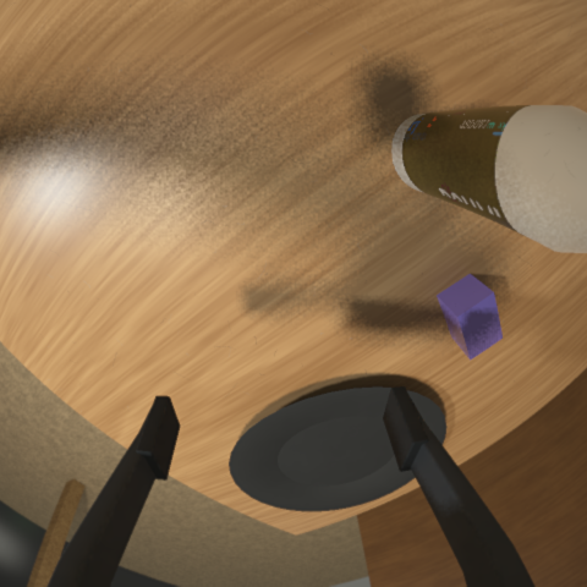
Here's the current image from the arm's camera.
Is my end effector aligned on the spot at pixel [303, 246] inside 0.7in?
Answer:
no
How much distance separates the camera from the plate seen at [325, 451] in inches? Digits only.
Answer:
10.5
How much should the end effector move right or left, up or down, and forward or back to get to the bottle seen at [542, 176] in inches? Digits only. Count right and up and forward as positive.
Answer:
[2.7, 3.8, -0.7]
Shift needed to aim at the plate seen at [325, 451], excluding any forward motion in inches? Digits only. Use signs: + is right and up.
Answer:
[1.8, -6.2]
